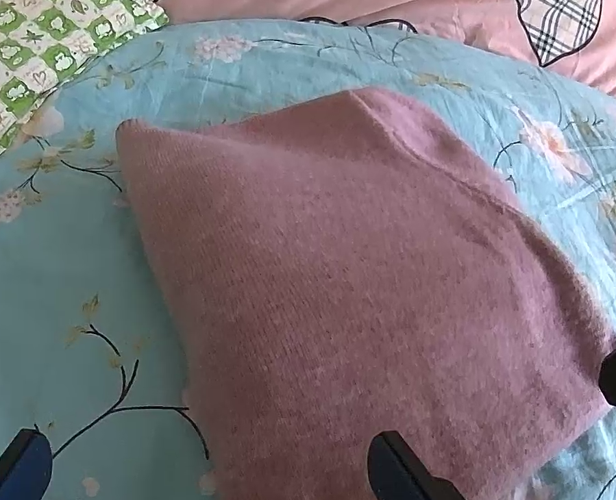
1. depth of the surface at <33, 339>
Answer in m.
0.193 m
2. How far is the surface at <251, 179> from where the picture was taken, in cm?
22.2 cm
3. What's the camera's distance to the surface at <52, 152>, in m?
0.331 m
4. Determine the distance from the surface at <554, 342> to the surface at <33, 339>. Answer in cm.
28.1 cm
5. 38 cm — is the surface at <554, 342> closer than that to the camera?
yes
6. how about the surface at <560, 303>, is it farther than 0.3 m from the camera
no
